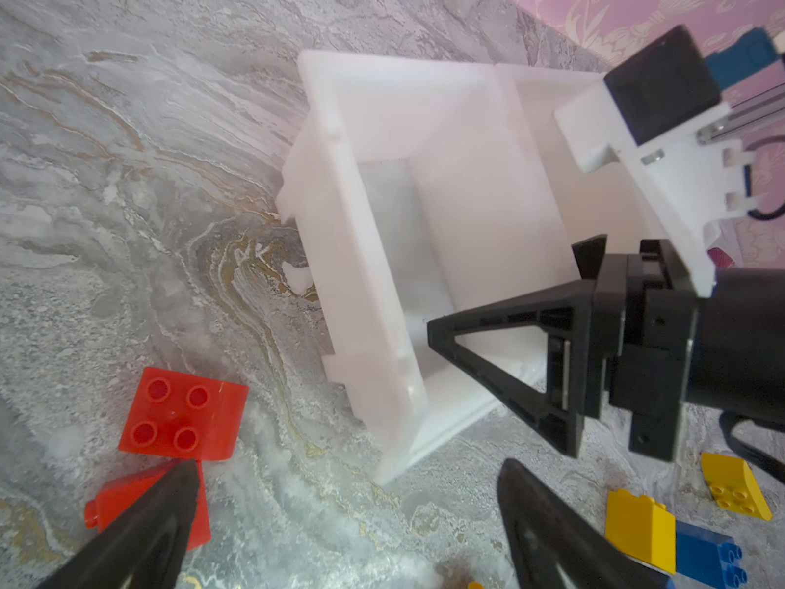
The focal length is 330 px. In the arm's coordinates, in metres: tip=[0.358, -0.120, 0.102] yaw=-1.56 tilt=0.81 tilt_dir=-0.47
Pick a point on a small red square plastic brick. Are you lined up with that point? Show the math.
Small red square plastic brick: at (186, 412)
Going straight down, the gripper lands at: (268, 431)
Offset right in the picture ≈ -0.041 m
Offset up in the picture ≈ 0.012 m
Picture right, in the arm's axes = (cos(yaw), sin(yaw)) = (cos(-1.56), sin(-1.56)) = (0.011, -1.000)
Picture up, in the arm's axes = (-sin(yaw), cos(yaw)) = (1.000, 0.011)
Move = offset right * picture right + offset up * picture up = -0.041 * (0.011, -1.000) + 0.012 * (1.000, 0.011) = (0.012, 0.041) m
Target = tip + move = (0.358, -0.120) + (0.012, 0.041) = (0.370, -0.079) m
Length of the move = sqrt(0.012^2 + 0.041^2) = 0.043 m
Lined up (within 0.02 m)? 0.043 >= 0.02, so no
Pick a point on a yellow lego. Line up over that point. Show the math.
Yellow lego: at (641, 522)
Going straight down, the gripper lands at: (268, 431)
Offset right in the picture ≈ 0.292 m
Offset up in the picture ≈ -0.080 m
Picture right, in the arm's axes = (cos(yaw), sin(yaw)) = (cos(-1.56), sin(-1.56)) = (0.011, -1.000)
Picture up, in the arm's axes = (-sin(yaw), cos(yaw)) = (1.000, 0.011)
Move = offset right * picture right + offset up * picture up = 0.292 * (0.011, -1.000) + (-0.080) * (1.000, 0.011) = (-0.077, -0.293) m
Target = tip + move = (0.358, -0.120) + (-0.077, -0.293) = (0.281, -0.413) m
Length of the move = sqrt((-0.077)^2 + (-0.293)^2) = 0.303 m
Lined up already (within 0.02 m)? 0.303 >= 0.02, so no
